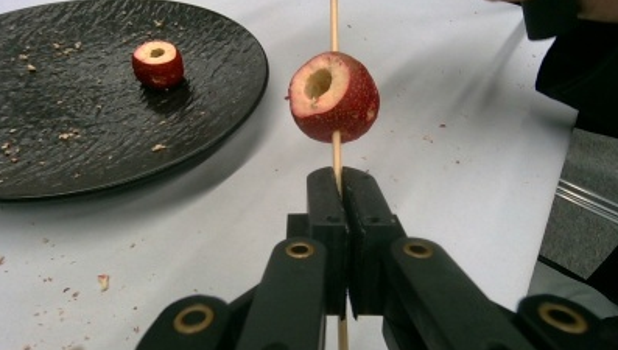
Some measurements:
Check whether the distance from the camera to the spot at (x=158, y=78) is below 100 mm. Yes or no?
No.
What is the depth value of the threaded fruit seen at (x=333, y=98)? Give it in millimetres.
92 mm.
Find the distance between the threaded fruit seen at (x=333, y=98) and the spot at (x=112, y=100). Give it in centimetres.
17.1 cm.
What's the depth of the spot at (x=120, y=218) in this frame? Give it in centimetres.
16.0 cm.
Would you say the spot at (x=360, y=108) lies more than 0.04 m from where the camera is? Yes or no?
Yes.
